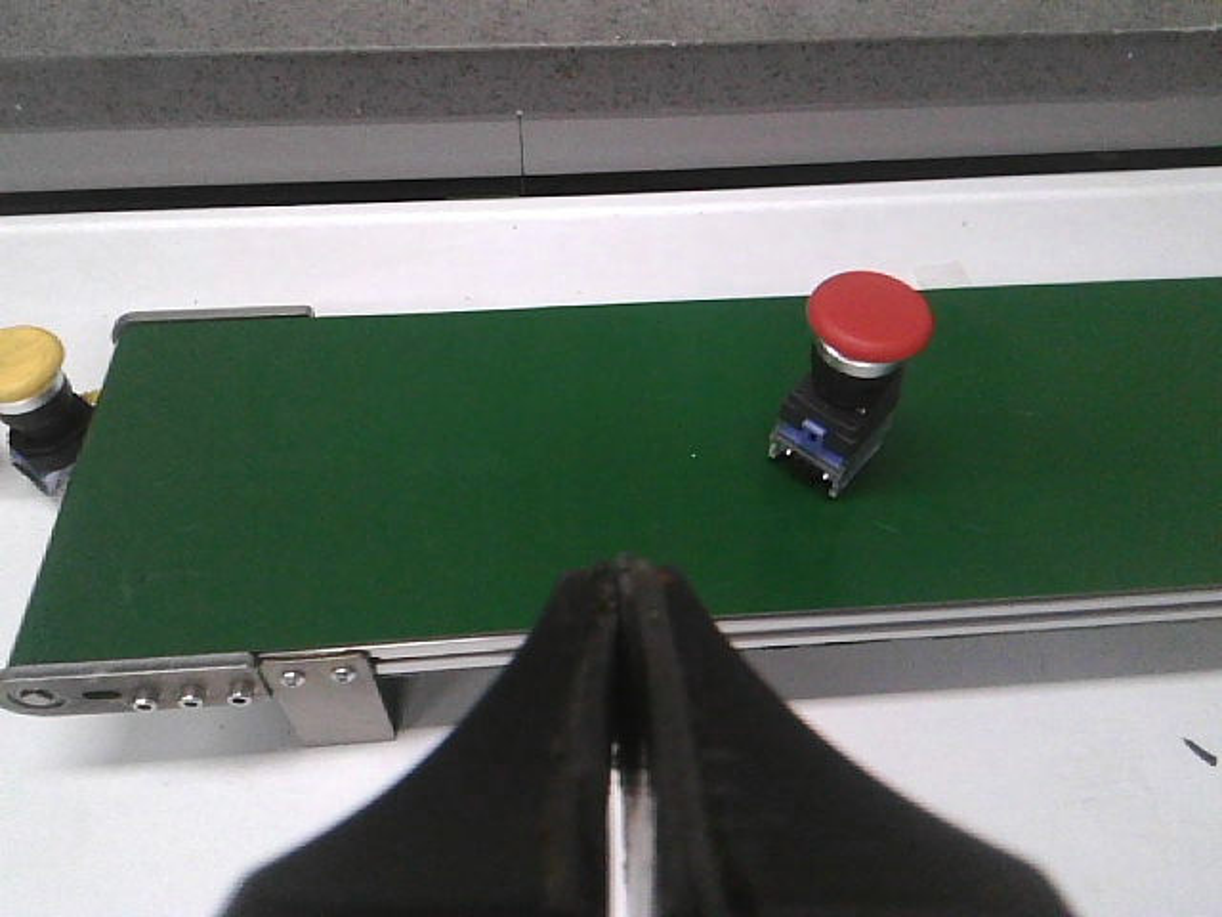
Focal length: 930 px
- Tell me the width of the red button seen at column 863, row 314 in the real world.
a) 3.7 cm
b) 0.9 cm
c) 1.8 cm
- a
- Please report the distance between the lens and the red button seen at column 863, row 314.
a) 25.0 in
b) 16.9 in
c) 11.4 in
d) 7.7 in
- c
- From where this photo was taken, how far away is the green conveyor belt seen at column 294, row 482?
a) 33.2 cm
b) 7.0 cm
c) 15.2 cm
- a
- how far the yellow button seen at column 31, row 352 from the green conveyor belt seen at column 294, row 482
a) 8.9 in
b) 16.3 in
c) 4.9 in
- c
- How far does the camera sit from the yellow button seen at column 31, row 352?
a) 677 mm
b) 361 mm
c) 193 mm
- b
